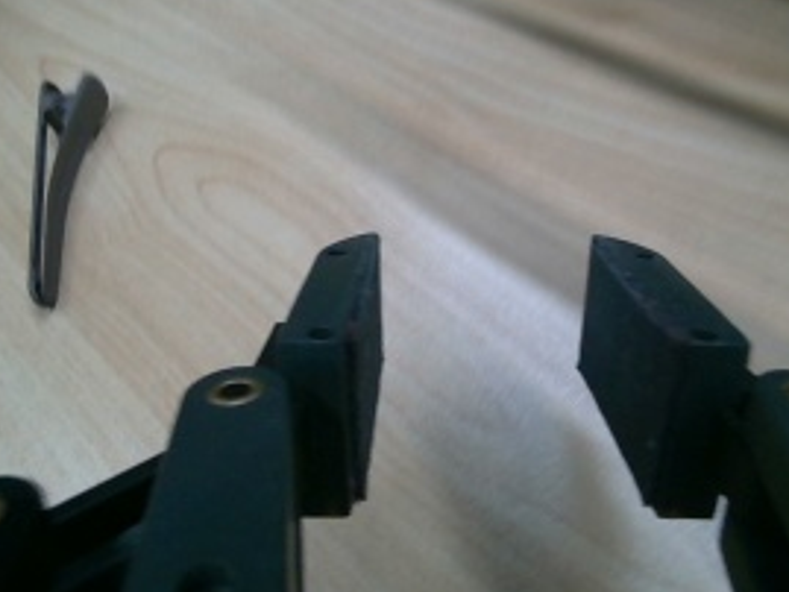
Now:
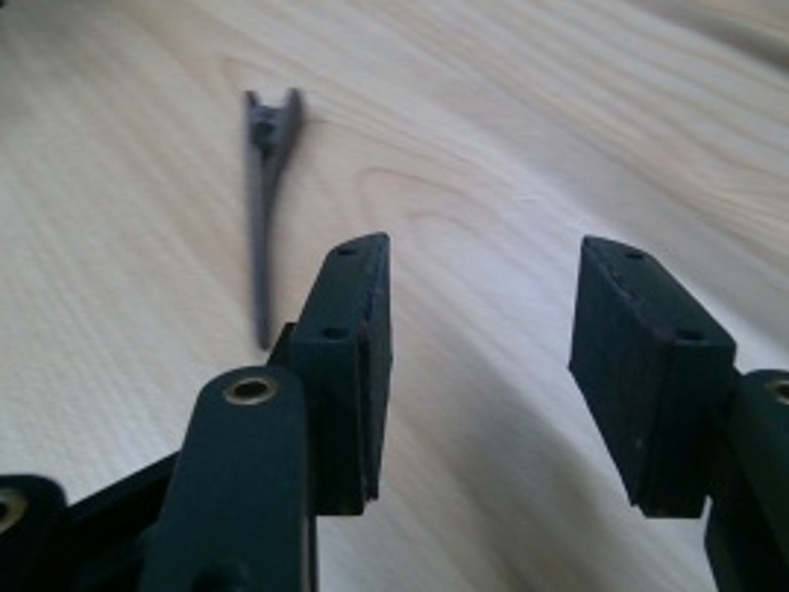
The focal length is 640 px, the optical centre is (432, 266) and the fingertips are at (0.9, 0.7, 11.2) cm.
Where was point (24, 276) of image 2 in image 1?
out of view
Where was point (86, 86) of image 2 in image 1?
out of view
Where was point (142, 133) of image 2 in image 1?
out of view
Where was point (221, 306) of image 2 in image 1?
[11, 275]
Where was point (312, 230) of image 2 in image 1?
[107, 201]
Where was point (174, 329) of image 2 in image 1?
out of view
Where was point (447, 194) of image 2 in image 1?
[237, 163]
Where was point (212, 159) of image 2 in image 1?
[18, 147]
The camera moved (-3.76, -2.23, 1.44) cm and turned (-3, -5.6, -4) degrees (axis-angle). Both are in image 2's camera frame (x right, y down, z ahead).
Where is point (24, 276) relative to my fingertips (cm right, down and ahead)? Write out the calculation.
In image 1: out of view, so can't triangulate
Depth by eye ≈ 16.6 cm
Right of the camera = (x - centre x) × depth / focal length = (24 - 432) × 16.6 / 640 = -10.6 cm
Down from the camera = (y - centre y) × depth / focal length = (276 - 266) × 16.6 / 640 = 0.3 cm
From the fingertips = (right, down, depth) - fingertips = (-10.6, 0.3, 16.6) - (0.9, 0.7, 11.2) = (-11.5, -0.4, 5.4) cm
Would the fingertips close on that exact spot? no
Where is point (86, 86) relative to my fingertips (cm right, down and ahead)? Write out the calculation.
In image 1: out of view, so can't triangulate
Depth by eye ≈ 21.3 cm
Right of the camera = (x - centre x) × depth / focal length = (86 - 432) × 21.3 / 640 = -11.5 cm
Down from the camera = (y - centre y) × depth / focal length = (86 - 266) × 21.3 / 640 = -6.0 cm
From the fingertips = (right, down, depth) - fingertips = (-11.5, -6.0, 21.3) - (0.9, 0.7, 11.2) = (-12.4, -6.7, 10.1) cm
Would the fingertips close on that exact spot? no
